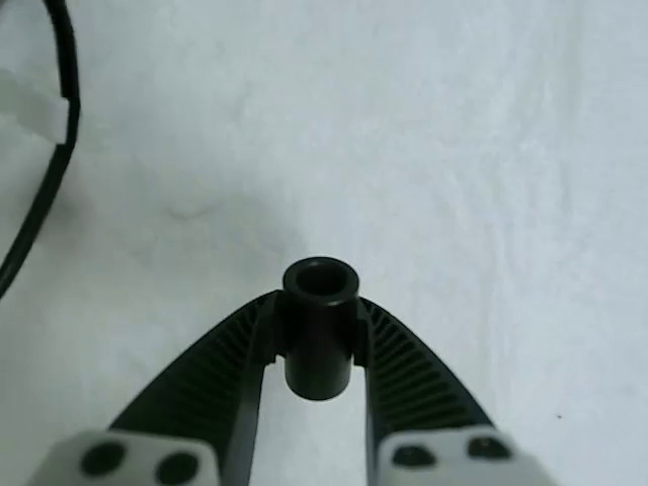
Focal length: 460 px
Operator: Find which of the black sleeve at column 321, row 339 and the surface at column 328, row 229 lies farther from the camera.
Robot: The surface at column 328, row 229
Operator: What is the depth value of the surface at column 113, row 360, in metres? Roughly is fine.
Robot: 0.16 m
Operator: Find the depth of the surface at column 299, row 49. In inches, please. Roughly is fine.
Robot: 6 in
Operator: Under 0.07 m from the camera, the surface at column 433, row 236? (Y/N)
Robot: N
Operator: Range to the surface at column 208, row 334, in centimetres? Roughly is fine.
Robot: 11 cm
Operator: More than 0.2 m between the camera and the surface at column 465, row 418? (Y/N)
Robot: N
